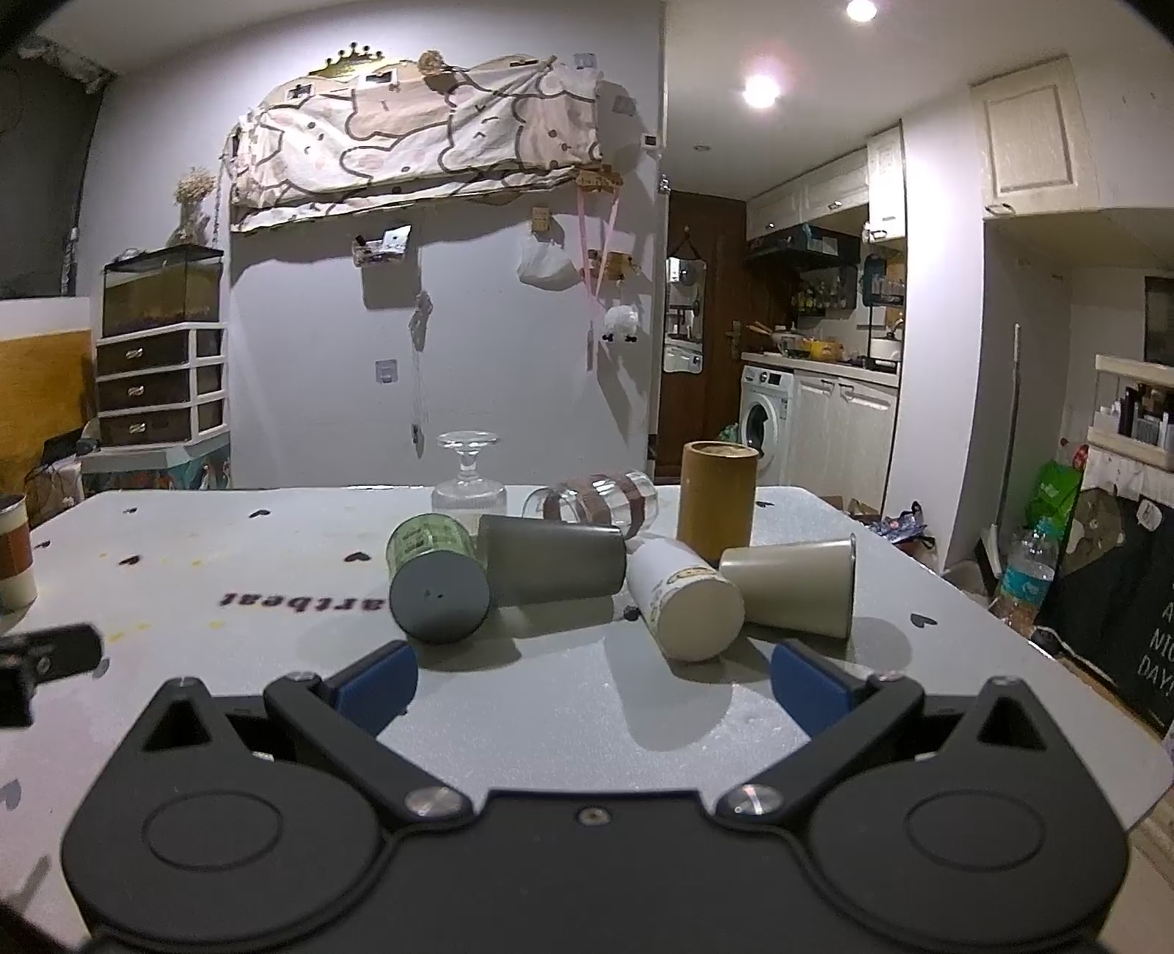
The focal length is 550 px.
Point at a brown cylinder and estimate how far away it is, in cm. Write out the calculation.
Location: (716, 499)
Edges: (679, 499), (755, 505)
Size in pixels = sqrt((755 - 679)^2 + (505 - 499)^2) = 76 px
Physical size ≈ 6.5 cm
Depth = focal length * physical size / size in pixels = 550 * 6.5 / 76 = 47.0 cm
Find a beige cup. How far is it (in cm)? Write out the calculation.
Location: (795, 583)
Edges: (785, 630), (788, 543)
Size in pixels = sqrt((788 - 785)^2 + (630 - 543)^2) = 87 px
Physical size ≈ 6.3 cm
Depth = focal length * physical size / size in pixels = 550 * 6.3 / 87 = 39.8 cm
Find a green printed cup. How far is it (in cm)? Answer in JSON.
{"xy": [436, 578], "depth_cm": 34.5}
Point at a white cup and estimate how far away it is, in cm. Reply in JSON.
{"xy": [685, 599], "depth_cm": 33.4}
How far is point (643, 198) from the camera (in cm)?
113.8
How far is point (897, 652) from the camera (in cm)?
35.9
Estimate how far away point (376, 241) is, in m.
1.072
